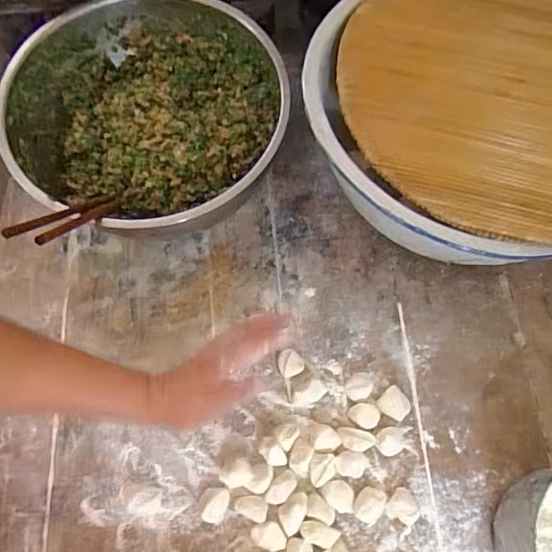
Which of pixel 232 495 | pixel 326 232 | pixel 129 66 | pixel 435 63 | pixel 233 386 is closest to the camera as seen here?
pixel 233 386

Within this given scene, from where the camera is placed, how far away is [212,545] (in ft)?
1.467

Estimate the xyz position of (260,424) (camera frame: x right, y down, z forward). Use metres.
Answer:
(-0.016, 0.160, 0.498)

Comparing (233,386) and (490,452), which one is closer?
(233,386)

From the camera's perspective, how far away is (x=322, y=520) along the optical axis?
1.419ft

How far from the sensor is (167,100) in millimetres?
607

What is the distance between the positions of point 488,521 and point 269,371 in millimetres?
272

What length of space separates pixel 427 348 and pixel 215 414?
25.3 cm

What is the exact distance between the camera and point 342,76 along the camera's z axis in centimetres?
51.5

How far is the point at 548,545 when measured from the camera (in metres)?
0.382

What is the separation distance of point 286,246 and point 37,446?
1.148 ft

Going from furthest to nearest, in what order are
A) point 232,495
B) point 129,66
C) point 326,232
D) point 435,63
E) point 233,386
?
1. point 129,66
2. point 326,232
3. point 435,63
4. point 232,495
5. point 233,386

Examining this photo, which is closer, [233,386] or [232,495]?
[233,386]

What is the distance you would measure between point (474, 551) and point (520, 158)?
38.8 cm

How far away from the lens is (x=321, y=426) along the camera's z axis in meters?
0.483

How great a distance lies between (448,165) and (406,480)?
0.317 metres

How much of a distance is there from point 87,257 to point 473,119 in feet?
1.512

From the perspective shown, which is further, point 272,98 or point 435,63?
point 272,98

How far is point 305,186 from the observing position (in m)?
0.630

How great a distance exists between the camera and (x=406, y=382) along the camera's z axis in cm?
50.8

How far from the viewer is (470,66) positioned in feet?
1.689

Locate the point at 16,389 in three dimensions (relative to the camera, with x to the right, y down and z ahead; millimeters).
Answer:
(-195, 87, 366)

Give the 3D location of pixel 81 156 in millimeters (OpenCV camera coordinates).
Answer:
(-229, -138, 602)
